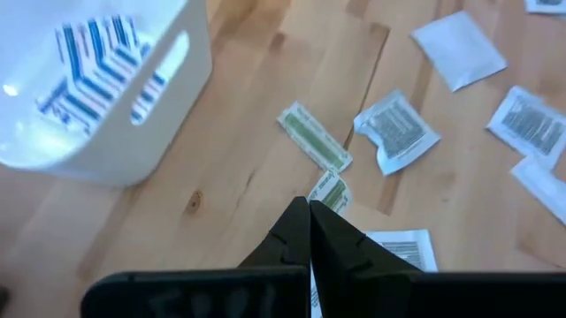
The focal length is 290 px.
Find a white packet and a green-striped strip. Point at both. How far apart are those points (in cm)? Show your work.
White packet: pixel (390, 122), depth ≈ 21.3 cm
Green-striped strip: pixel (292, 120), depth ≈ 21.3 cm
Offset across the image ≈ 7.3 cm
Depth offset = 21.3 - 21.3 = 0.0 cm
Total distance = √(offset across the image² + depth offset²) = √(7.3² + 0.0²) = 7.3 cm
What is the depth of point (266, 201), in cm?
19.5
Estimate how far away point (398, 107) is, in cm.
22.0
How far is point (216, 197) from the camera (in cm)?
19.4
